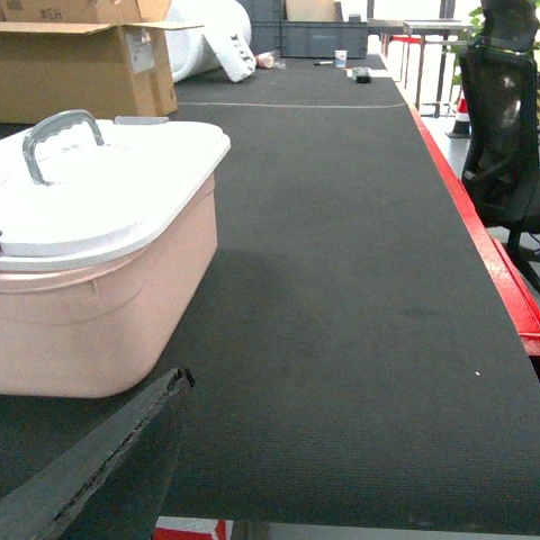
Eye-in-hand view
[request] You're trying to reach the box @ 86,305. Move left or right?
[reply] Left
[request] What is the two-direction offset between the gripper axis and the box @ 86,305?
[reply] Left by 17.7 cm, down by 9.8 cm
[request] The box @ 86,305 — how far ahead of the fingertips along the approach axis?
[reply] 17.8 cm
